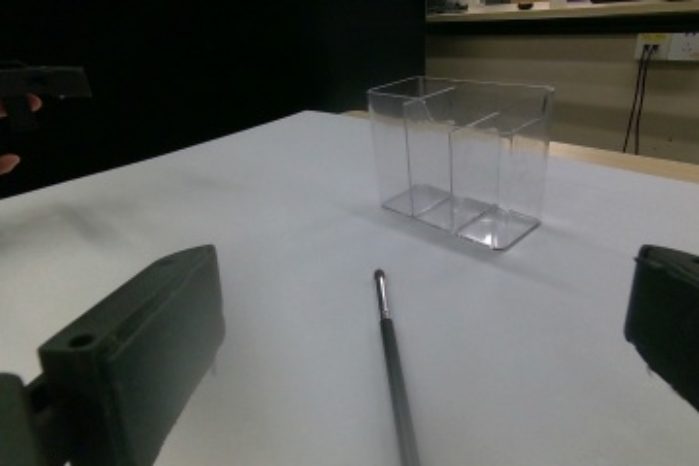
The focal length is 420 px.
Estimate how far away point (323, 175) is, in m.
0.46
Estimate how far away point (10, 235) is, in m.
0.39
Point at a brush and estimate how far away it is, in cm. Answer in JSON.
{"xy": [395, 362], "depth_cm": 21.0}
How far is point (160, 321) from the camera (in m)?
0.07
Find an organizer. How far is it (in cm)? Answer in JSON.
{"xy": [459, 158], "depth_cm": 28.1}
